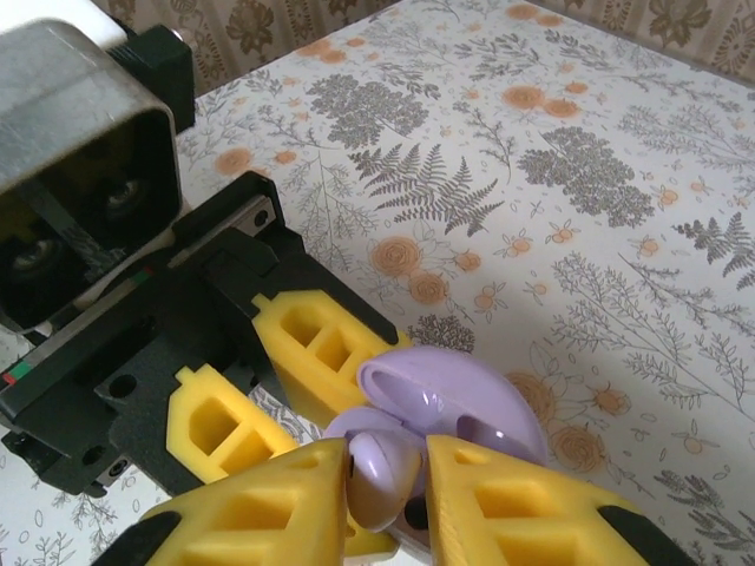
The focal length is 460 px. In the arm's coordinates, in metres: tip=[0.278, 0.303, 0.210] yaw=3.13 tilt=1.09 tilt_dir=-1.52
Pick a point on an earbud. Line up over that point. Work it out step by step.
Earbud: at (380, 464)
Going straight down, the gripper lands at: (386, 458)
Gap right in the image ≈ 0.000 m
Gap up in the image ≈ -0.005 m
Image right, in the arm's axes = (cos(yaw), sin(yaw)) = (cos(3.13), sin(3.13)) = (-1.000, 0.012)
Image up, in the arm's axes = (-sin(yaw), cos(yaw)) = (-0.012, -1.000)
Move = gap right × image right + gap up × image up = 0.000 × (-1.000, 0.012) + (-0.005) × (-0.012, -1.000) = (0.000, 0.005) m
Goal = tip + move = (0.278, 0.303) + (0.000, 0.005) = (0.278, 0.308) m
Length of the move = √(0.000² + 0.005²) = 0.005 m
Lined up before the move (within 0.02 m)? 0.005 < 0.02, so yes
